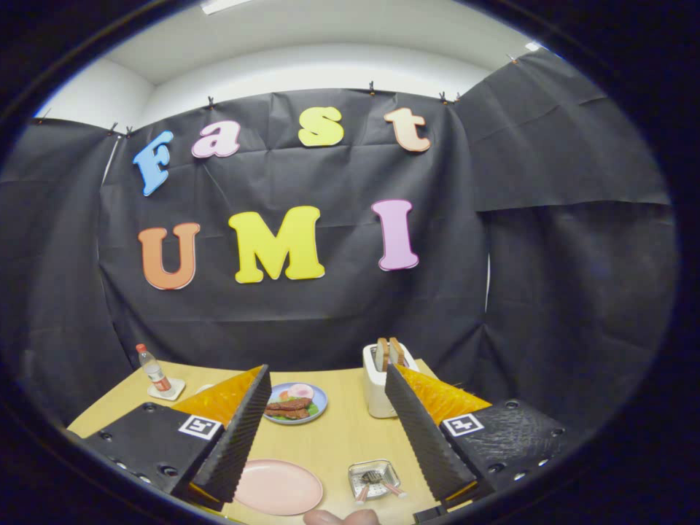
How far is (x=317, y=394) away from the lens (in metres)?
0.58

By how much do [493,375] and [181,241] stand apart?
4.705ft

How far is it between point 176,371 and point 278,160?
1.05m

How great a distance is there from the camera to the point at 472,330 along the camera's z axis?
857 millimetres

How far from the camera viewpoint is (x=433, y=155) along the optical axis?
835 millimetres

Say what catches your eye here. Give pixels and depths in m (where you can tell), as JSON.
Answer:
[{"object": "wooden table", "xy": [329, 438], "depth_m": 0.399}, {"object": "pink plate", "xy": [278, 487]}, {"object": "small wire cutlery holder", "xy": [373, 477]}, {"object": "white toaster", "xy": [377, 383], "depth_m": 0.446}, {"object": "small bottle", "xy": [154, 368], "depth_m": 0.437}]

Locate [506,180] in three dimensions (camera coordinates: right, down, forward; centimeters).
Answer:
(59.5, -35.1, 68.0)

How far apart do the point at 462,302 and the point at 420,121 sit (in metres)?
0.92

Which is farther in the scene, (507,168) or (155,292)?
(155,292)

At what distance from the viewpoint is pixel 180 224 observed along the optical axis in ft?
2.49

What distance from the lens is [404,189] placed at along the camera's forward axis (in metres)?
0.86

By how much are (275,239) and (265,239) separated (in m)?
0.04

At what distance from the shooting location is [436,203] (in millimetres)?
865

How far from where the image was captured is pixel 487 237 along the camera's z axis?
83.6cm

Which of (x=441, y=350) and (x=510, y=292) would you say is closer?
(x=510, y=292)

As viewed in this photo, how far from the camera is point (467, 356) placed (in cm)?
86.6

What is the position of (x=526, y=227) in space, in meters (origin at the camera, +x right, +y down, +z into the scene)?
(0.622, -0.143, 0.634)

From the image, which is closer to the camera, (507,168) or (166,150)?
(507,168)
